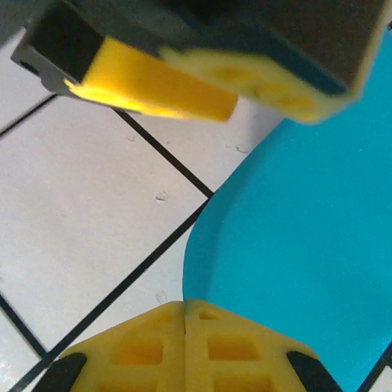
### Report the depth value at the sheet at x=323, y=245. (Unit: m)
0.148 metres.

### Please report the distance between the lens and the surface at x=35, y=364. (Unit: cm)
12.5 centimetres.

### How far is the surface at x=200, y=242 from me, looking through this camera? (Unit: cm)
14.7 centimetres.

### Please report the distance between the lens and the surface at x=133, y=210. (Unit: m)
0.151 metres.

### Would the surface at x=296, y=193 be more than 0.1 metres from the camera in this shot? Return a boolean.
True

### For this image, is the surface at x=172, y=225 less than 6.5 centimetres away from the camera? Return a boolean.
False

